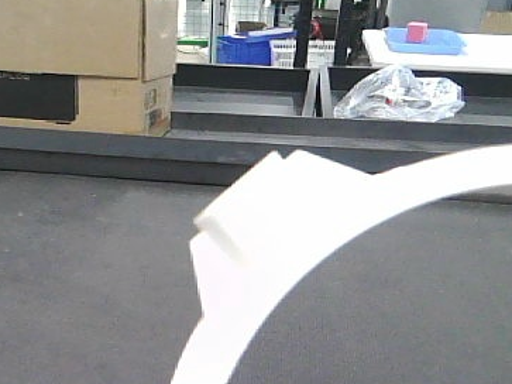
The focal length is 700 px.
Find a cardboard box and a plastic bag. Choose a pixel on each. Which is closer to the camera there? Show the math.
Cardboard box: at (7, 65), depth ≈ 114.9 cm
Plastic bag: at (389, 93), depth ≈ 184.5 cm
Depths: 114.9 < 184.5
Closer: cardboard box
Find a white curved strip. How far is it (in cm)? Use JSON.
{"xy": [298, 206], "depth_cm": 13.1}
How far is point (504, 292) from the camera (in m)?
0.847
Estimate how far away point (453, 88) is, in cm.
185.5
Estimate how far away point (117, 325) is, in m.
0.777
